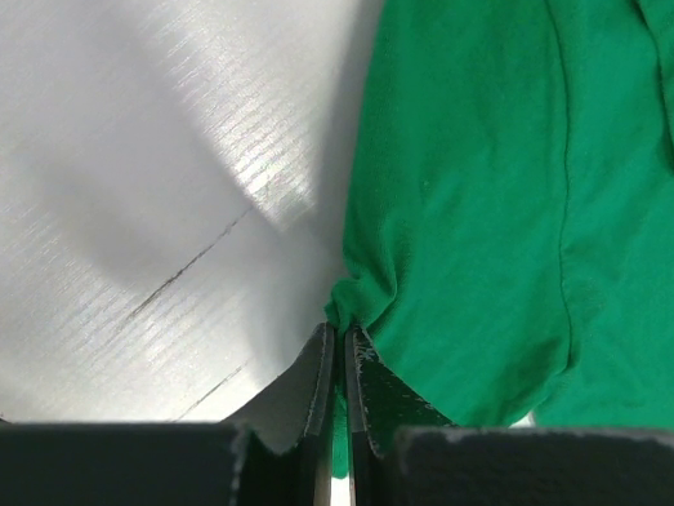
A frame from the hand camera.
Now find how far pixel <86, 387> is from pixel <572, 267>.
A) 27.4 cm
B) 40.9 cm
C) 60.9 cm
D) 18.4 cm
D) 18.4 cm
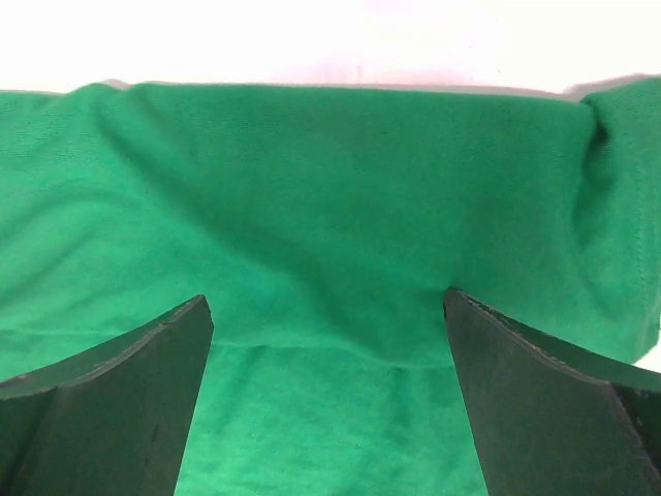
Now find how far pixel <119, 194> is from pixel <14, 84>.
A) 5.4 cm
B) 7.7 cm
B) 7.7 cm
